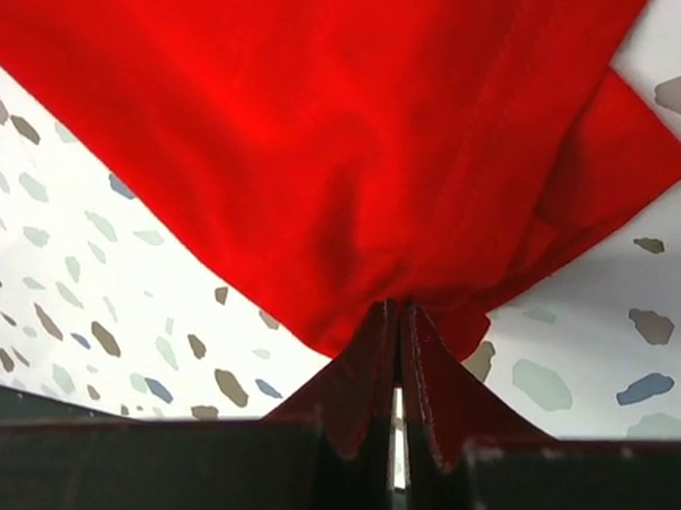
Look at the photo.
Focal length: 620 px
estimated depth of pixel [218, 350]: 24.1 cm
pixel [270, 323] or pixel [153, 101] farther away: pixel [270, 323]
closer one (pixel [297, 325], pixel [429, 347]): pixel [429, 347]
pixel [643, 110] distance from viewpoint: 11.3 cm
estimated depth of pixel [38, 11]: 18.7 cm
true distance pixel [218, 350] to pixel [429, 347]: 14.9 cm
dist pixel [643, 110] to pixel [153, 101]: 13.3 cm
